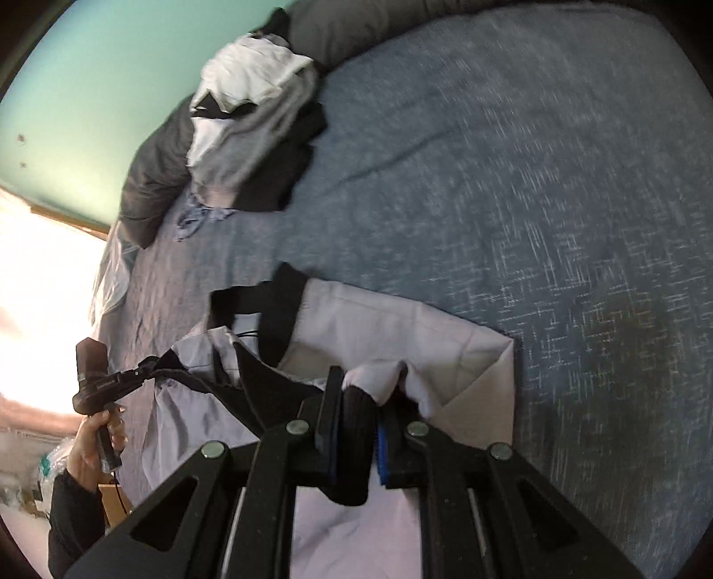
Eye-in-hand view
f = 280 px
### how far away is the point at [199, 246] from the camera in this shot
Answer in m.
0.444 m

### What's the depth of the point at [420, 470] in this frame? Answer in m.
0.065 m

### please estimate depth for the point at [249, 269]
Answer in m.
0.325 m

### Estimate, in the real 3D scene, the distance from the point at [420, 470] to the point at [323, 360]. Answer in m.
0.142 m

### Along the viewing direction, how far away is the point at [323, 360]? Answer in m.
0.200 m

